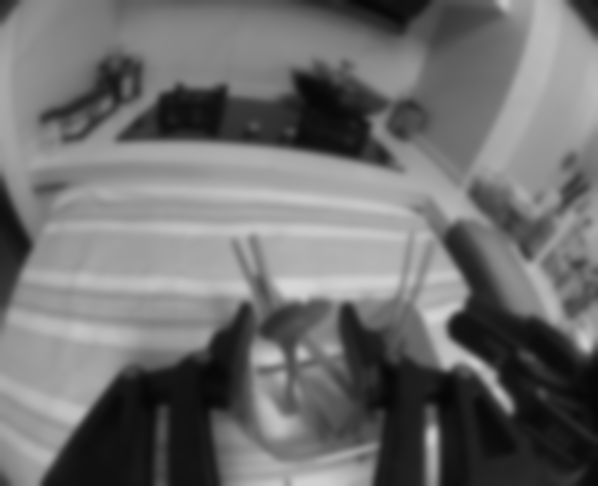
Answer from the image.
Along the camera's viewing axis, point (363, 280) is 38.3 centimetres out.
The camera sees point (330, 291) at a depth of 35.2 centimetres.
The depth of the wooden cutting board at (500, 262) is 41.8 centimetres.
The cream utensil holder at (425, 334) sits 19.7 centimetres from the camera.
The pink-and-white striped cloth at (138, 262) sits 29.9 centimetres from the camera.
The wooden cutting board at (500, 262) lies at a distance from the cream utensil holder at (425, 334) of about 40.8 centimetres.
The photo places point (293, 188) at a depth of 48.6 centimetres.
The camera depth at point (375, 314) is 23.2 centimetres.
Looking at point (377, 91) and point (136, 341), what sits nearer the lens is point (136, 341).
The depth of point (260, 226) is 41.0 centimetres.
